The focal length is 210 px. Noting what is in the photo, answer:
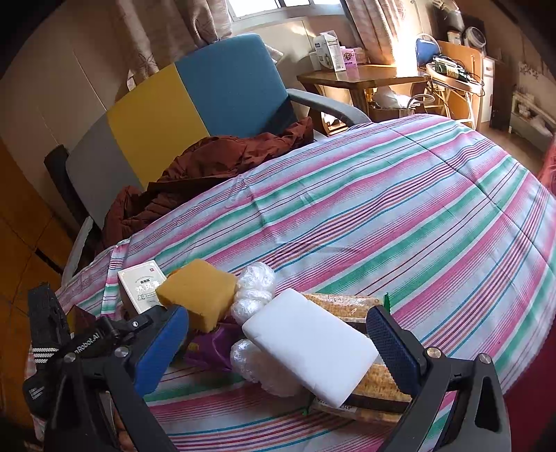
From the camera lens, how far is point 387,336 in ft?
0.26

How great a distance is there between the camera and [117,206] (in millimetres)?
496

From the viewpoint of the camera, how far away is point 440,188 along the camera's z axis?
0.24 m

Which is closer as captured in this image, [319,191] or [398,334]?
[398,334]

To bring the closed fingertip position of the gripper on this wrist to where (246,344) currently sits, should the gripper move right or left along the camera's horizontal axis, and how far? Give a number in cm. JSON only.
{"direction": "left", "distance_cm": 2.6}

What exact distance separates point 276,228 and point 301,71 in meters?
1.16

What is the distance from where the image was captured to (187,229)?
1.119 ft

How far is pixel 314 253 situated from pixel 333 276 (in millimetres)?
37

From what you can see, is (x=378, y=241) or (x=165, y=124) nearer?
(x=378, y=241)

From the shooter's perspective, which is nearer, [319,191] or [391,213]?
[391,213]

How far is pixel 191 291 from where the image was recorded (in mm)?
175

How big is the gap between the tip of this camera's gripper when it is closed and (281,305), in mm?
40

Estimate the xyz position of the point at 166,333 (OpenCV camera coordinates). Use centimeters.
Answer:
(-4.9, 4.1, 8.1)

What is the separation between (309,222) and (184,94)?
79.0 cm

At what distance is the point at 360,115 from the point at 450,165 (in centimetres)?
31.7

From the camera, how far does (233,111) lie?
28.86 inches

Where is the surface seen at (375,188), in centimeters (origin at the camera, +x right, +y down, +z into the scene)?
(14.0, -7.7, 27.4)

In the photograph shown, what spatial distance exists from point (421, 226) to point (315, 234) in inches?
5.28

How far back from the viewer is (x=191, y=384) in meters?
0.18

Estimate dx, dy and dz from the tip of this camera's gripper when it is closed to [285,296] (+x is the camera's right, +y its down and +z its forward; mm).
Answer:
(6, 7, 44)

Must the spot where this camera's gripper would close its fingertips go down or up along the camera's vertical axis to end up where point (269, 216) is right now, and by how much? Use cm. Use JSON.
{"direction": "up", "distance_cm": 7.3}

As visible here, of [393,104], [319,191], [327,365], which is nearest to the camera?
[327,365]

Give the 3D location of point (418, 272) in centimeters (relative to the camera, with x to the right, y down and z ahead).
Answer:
(14.7, 3.1, 18.5)

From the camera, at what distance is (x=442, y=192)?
231mm

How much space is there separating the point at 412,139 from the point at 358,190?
0.20 m

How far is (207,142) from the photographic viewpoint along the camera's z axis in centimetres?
51.4

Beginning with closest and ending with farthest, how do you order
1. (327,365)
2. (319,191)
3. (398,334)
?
(398,334) < (327,365) < (319,191)
